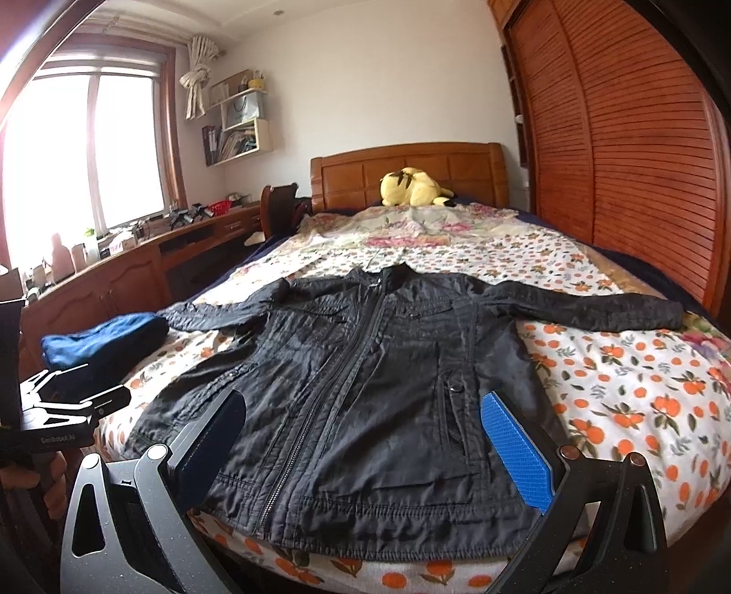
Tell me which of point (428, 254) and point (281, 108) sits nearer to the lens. Point (428, 254).
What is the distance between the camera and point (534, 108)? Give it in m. 1.10 m.
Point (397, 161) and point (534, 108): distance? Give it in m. 1.03 m.
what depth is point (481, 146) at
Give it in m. 1.64 m.
